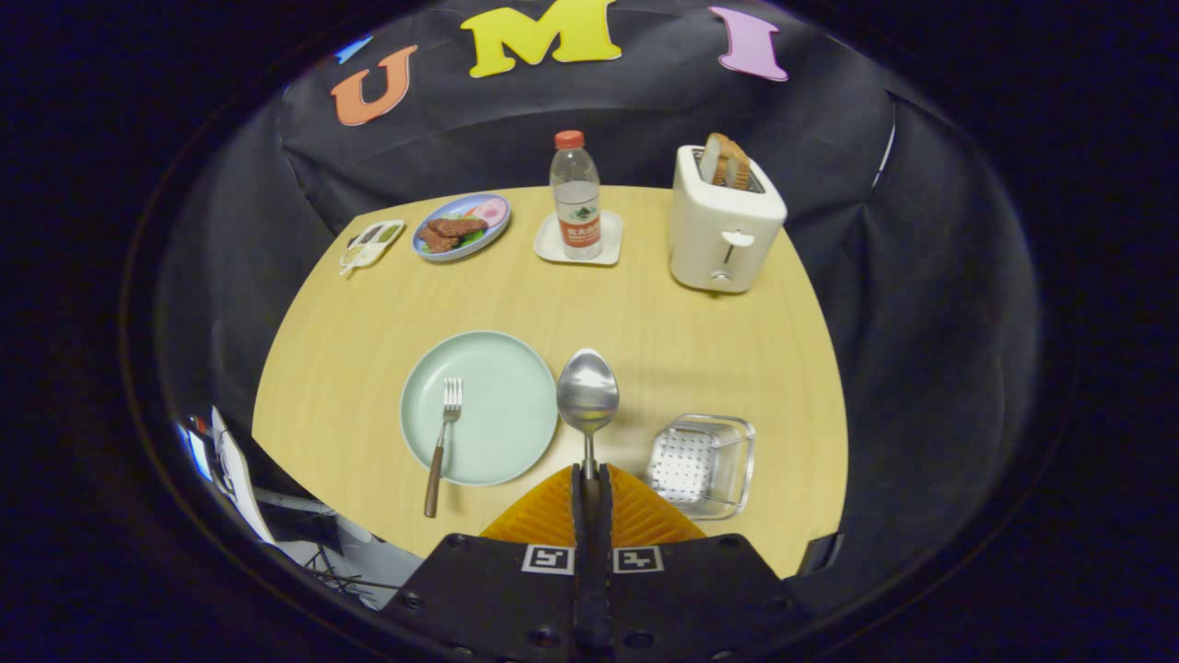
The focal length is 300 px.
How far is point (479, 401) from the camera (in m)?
0.330
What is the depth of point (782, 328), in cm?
37.5
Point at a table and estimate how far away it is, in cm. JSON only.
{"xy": [646, 321], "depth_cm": 38.8}
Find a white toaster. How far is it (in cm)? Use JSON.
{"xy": [723, 230], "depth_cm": 29.7}
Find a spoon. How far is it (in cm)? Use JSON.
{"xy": [588, 394], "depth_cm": 15.8}
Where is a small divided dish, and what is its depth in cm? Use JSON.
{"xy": [370, 242], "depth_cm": 49.7}
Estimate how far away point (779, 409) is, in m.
0.315
